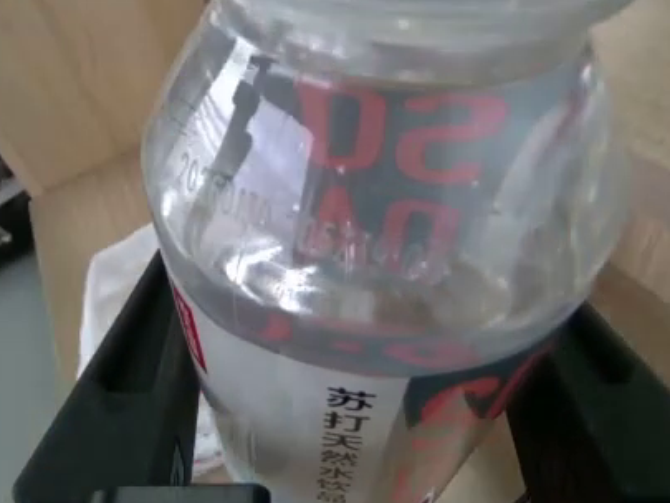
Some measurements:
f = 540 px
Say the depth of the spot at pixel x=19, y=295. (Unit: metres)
Approximately 1.610m.
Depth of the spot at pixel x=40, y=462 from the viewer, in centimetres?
Around 6.8cm.
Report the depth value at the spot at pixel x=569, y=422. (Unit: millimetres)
Roughly 81mm from the viewpoint.
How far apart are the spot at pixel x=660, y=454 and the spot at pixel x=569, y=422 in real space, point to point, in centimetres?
I'd say 1.1cm.
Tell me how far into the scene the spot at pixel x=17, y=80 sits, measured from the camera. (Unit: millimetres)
Looks like 623mm.
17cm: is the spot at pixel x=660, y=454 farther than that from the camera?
No
